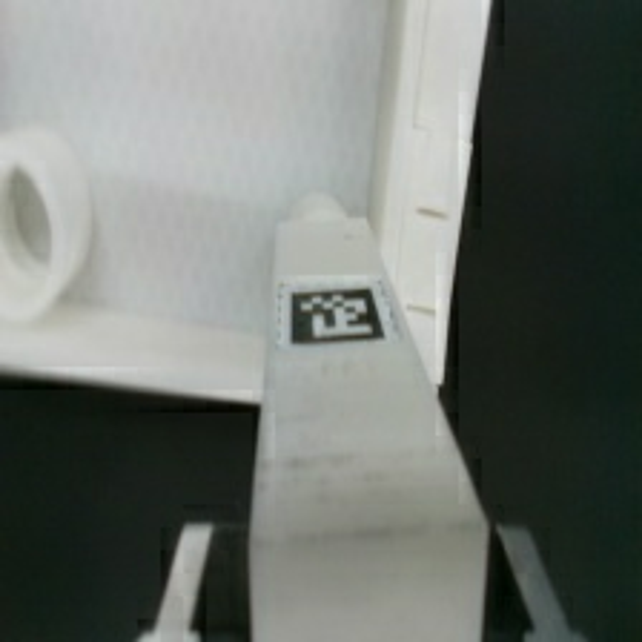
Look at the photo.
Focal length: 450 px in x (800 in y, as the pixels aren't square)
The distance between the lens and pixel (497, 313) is 19.6 cm.
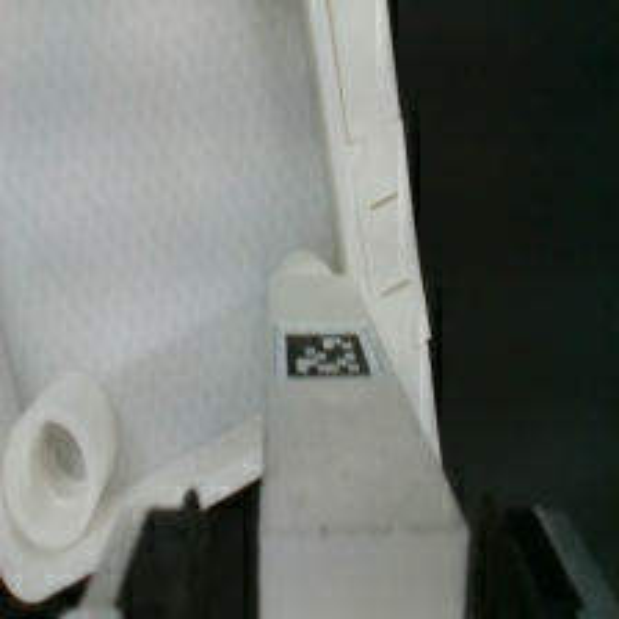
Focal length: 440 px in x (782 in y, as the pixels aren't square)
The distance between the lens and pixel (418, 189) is 19.7 cm.
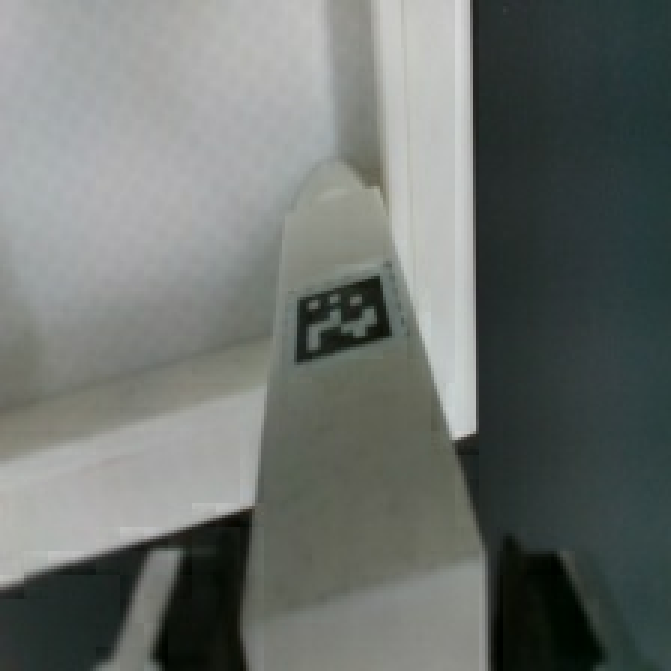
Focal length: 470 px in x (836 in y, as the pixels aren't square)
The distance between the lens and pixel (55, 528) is 17.6 cm.
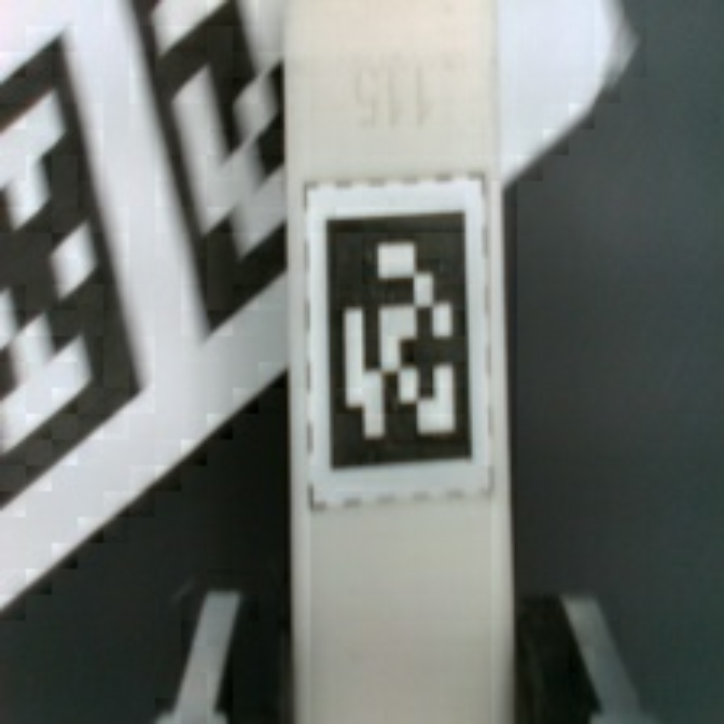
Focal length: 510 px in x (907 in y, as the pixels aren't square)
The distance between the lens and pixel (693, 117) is 11.4 cm.
